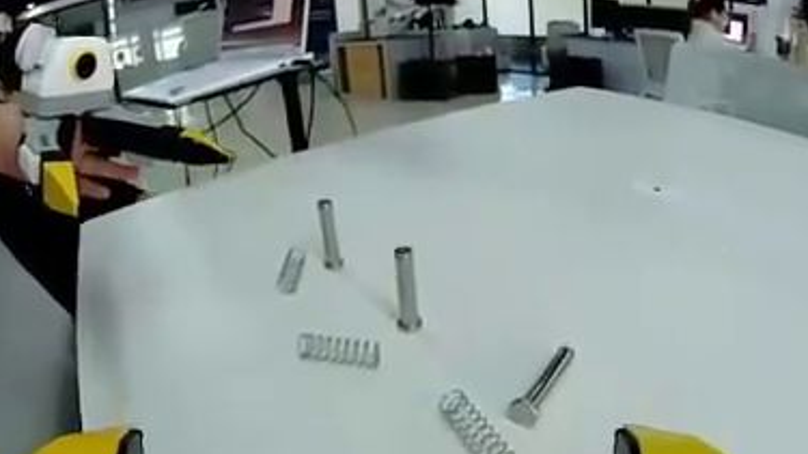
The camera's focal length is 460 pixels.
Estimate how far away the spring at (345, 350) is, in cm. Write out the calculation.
Physical size: about 6.0 cm
Edge pixels: (297, 345), (381, 355)
Size in pixels = sqrt((381 - 297)^2 + (355 - 345)^2) = 85 px
Depth = focal length * physical size / size in pixels = 460 * 6.0 / 85 = 32.5 cm
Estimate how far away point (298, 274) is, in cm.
42.1
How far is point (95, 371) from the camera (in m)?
0.30
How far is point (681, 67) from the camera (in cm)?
109.2
